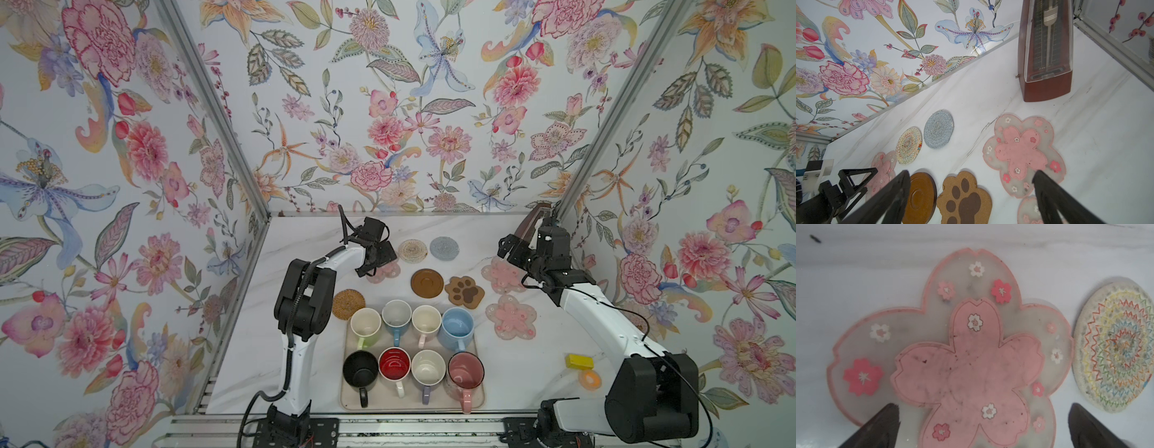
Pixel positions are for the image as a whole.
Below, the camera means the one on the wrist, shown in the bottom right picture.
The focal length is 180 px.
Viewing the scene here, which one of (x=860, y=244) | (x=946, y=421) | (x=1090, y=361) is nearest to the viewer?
(x=860, y=244)

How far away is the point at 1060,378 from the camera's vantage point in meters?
0.142

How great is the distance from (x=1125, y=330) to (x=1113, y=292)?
0.114ft

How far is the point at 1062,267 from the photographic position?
5.10 inches

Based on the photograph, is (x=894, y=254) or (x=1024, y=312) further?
(x=1024, y=312)

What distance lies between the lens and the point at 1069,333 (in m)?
0.137

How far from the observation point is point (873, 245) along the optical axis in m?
0.094

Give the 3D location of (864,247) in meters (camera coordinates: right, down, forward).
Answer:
(-0.058, -0.044, 0.092)

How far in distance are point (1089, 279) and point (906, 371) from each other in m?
0.150

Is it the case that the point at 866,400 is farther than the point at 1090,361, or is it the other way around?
the point at 1090,361

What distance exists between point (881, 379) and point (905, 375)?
1.2 centimetres

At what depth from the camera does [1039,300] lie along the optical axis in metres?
0.127

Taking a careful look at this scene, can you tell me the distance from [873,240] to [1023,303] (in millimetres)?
97

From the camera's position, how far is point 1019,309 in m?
0.122

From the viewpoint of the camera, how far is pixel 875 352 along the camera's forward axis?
10.1 cm

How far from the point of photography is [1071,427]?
9.7cm

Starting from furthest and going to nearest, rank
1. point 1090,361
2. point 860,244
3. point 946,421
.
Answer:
point 1090,361 > point 946,421 > point 860,244

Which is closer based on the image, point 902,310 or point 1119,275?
point 902,310

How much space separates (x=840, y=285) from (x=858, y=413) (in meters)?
0.064

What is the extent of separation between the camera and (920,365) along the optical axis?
0.109 m

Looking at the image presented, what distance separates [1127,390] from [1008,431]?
11.7 centimetres

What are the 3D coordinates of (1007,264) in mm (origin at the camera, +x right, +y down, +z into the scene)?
(22, -45, 116)

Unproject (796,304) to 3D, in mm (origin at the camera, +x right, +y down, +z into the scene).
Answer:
(-86, -15, 90)
